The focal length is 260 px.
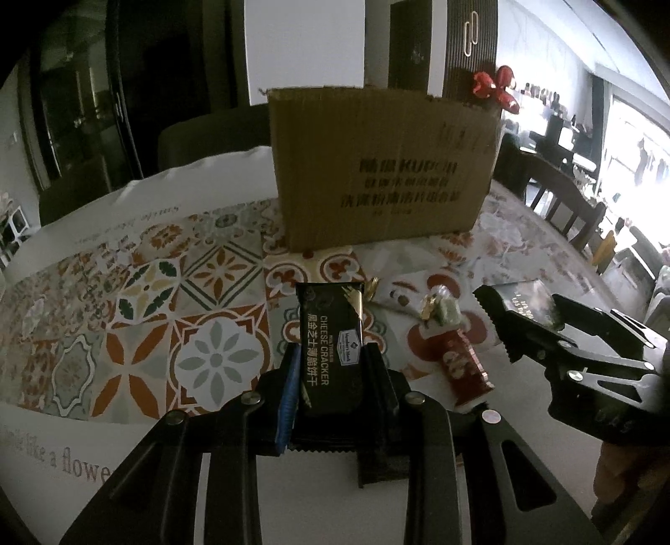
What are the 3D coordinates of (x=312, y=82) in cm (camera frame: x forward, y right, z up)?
(99.3, -9.8, 100.8)

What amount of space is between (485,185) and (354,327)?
237 mm

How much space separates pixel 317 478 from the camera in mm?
119

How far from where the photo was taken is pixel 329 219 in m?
0.231

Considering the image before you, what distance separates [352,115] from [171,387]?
0.244m

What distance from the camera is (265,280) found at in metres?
0.230

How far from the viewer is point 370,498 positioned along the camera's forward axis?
109 millimetres

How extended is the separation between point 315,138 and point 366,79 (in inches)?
157.56

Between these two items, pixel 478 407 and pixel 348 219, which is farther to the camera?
pixel 348 219

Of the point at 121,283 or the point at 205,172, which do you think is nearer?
the point at 121,283

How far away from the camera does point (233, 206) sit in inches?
13.06

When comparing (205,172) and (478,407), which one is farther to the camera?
(205,172)

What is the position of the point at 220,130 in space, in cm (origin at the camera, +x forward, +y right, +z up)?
(51.1, -27.7, 38.3)

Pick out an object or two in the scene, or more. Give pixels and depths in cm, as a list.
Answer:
- cardboard box [383,168]: 20.1 cm
- black cheese cracker packet [333,350]: 11.2 cm
- table [300,499]: 10.9 cm
- red snack packet [465,365]: 14.8 cm
- patterned cloth [138,319]: 19.5 cm

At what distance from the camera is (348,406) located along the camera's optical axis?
9.6cm

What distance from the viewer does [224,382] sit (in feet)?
0.527

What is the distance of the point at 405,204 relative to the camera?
9.32 inches

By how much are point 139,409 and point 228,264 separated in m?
0.164
